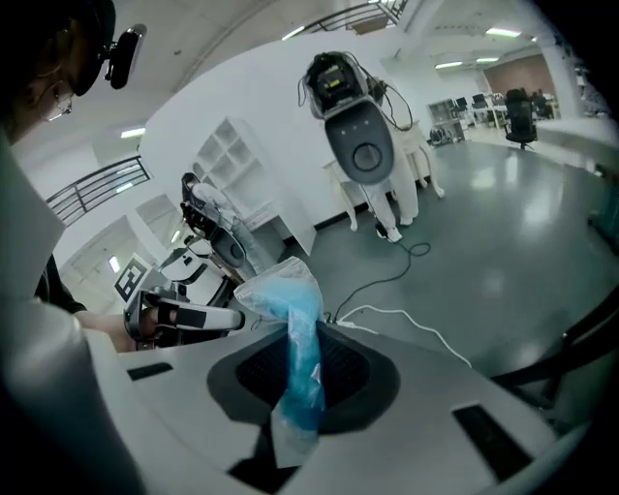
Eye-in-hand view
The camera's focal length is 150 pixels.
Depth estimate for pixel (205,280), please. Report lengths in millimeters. 1760 mm.
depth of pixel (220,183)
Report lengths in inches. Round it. 67 in.
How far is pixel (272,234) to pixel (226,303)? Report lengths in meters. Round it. 1.22 m.
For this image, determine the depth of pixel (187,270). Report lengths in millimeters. 1597 mm.
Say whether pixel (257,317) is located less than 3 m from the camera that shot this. Yes.
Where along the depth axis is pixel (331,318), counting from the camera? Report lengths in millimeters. 859 mm.
